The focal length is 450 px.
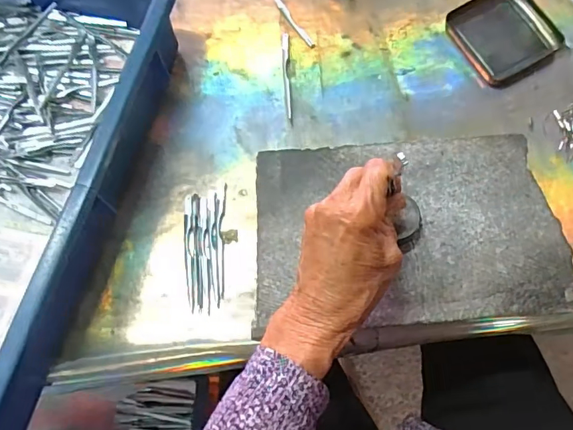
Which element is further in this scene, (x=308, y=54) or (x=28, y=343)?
(x=308, y=54)

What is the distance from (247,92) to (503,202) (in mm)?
279

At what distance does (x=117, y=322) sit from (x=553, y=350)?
0.811m

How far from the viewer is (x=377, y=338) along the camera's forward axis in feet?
1.271

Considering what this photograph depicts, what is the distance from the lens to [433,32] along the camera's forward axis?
1.620 ft

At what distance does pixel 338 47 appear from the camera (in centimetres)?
49.0

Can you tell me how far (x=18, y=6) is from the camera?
1.687 ft

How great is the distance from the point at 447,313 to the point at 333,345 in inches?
4.36

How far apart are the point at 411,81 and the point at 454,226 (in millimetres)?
194

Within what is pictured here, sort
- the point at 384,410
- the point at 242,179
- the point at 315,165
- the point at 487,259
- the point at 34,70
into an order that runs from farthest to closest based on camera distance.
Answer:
the point at 384,410 → the point at 34,70 → the point at 242,179 → the point at 315,165 → the point at 487,259

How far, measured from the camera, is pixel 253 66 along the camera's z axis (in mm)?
496

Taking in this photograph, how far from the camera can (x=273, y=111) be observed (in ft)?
1.548

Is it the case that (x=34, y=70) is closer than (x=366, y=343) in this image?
No

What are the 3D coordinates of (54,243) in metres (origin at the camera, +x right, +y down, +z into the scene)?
(-0.168, 0.021, 0.356)

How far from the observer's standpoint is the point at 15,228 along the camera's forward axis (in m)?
0.447

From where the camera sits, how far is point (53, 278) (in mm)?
356

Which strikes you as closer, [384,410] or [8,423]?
[8,423]

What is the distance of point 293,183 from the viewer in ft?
1.240

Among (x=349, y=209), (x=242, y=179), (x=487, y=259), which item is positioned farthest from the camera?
(x=242, y=179)

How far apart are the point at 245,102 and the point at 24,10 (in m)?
0.249

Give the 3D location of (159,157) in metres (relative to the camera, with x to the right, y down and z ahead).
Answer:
(-0.122, -0.056, 0.463)

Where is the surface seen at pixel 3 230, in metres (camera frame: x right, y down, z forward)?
(-0.253, 0.015, 0.445)

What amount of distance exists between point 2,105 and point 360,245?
40.4 cm
